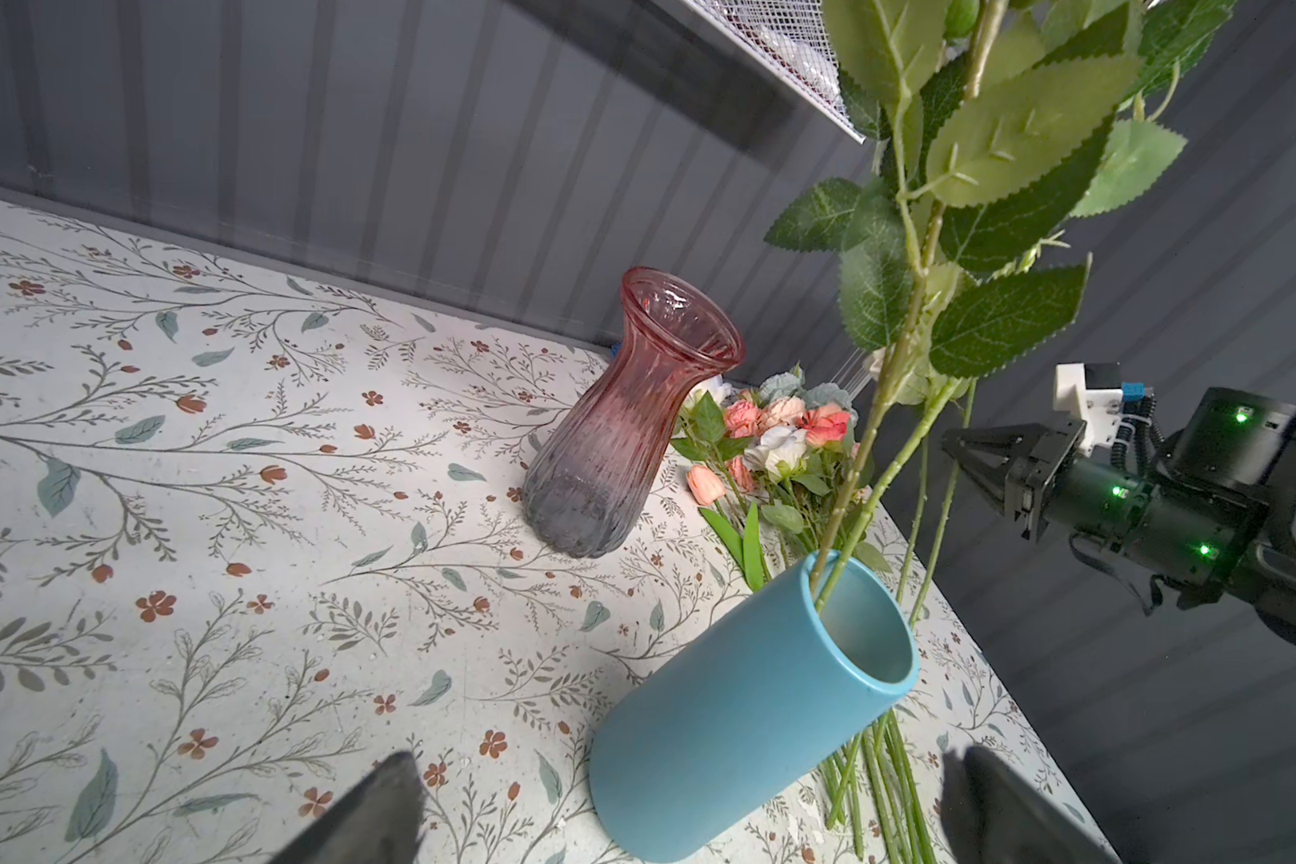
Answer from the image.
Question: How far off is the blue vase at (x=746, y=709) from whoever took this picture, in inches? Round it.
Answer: 10 in

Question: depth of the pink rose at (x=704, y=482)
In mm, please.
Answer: 597 mm

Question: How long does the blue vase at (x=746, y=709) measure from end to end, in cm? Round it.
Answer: 22 cm

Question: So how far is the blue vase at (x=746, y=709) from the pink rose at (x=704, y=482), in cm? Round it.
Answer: 35 cm

